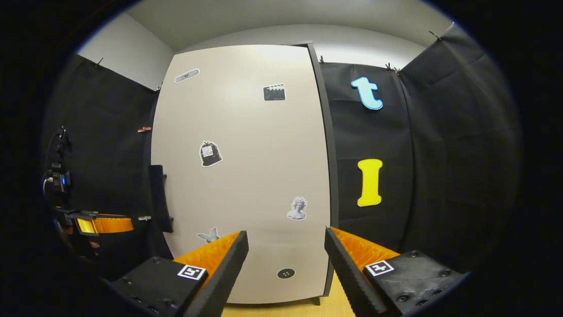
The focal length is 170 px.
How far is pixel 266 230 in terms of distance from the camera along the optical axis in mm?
298

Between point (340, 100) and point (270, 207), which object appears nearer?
point (270, 207)

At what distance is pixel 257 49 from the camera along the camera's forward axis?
0.33 m

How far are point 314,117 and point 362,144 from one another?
68.1cm

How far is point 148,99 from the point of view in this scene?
3.025 ft

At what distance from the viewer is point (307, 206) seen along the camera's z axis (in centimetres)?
30.4

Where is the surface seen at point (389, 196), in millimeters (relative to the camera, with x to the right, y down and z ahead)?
(662, 270, 820)

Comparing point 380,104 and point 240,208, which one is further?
point 380,104

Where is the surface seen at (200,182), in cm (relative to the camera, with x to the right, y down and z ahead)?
(-16.2, 5.5, 29.6)

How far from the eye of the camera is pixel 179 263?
0.07 metres

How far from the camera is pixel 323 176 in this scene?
30.8 centimetres

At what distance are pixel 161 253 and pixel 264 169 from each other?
132.9 centimetres

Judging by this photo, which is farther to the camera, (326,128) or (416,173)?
(416,173)

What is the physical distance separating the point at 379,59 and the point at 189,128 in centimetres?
148.0

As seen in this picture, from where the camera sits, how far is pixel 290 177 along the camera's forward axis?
30.8 cm

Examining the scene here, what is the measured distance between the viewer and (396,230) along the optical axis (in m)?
0.79

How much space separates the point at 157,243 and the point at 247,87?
137.2cm

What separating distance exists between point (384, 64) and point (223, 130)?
139.9 centimetres

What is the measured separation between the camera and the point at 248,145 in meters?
0.31

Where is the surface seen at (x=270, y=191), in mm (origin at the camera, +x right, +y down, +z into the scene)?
(-20, 72, 304)

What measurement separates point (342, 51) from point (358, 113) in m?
0.68
